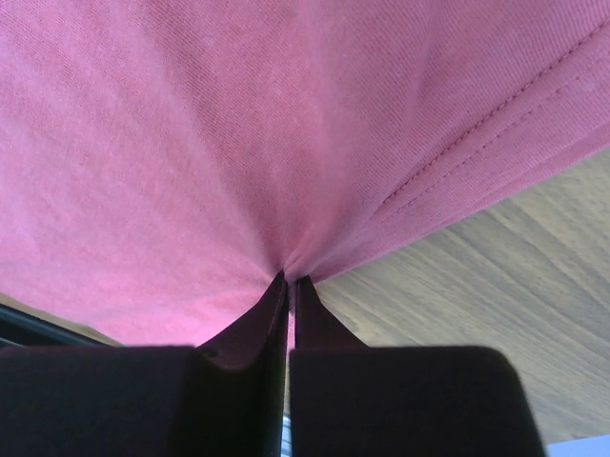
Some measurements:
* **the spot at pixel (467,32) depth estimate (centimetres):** 8.2
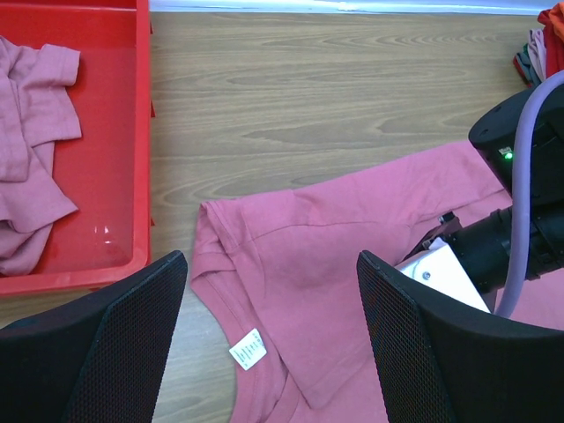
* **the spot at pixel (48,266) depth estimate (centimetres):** 34.2
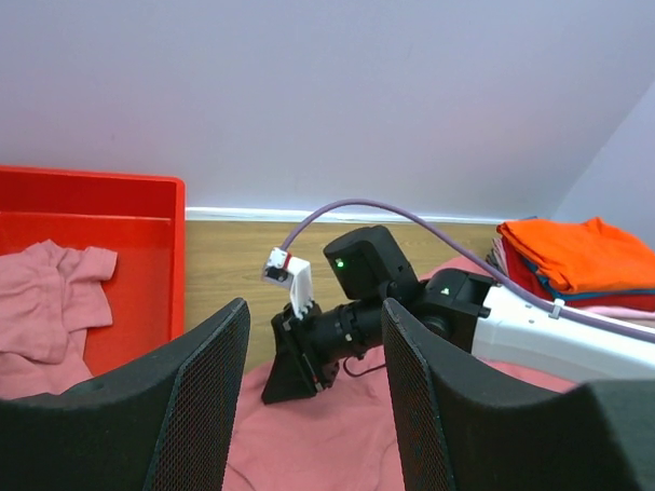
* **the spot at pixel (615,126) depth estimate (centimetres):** 89.9
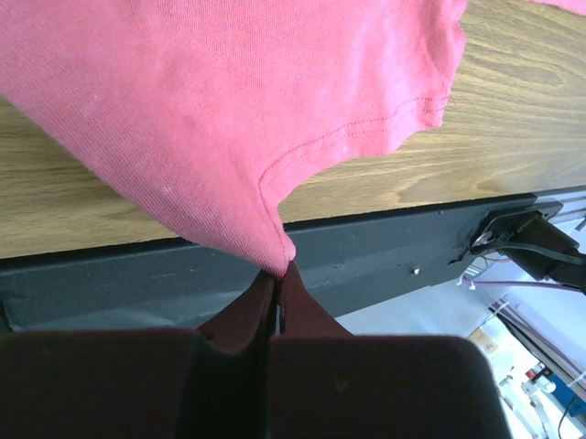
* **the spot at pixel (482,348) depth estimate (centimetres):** 88.4
